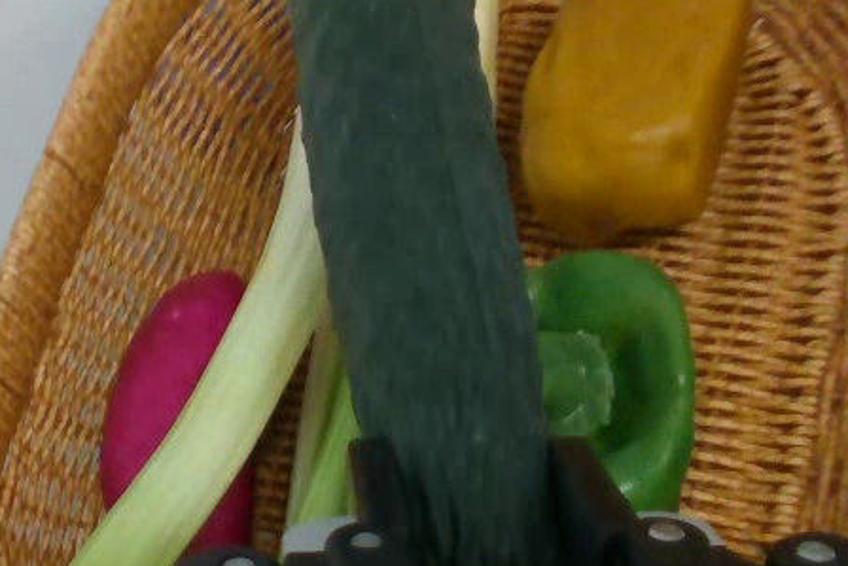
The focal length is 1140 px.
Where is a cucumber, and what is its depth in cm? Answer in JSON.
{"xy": [409, 190], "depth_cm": 19.5}
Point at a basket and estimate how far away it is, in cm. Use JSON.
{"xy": [158, 184], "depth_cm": 36.9}
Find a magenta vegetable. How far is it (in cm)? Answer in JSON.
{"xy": [169, 351], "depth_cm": 32.1}
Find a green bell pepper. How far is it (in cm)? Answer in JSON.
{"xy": [612, 298], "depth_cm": 25.5}
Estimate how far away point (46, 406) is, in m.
0.338
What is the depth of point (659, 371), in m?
0.249
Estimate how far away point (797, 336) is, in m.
0.314
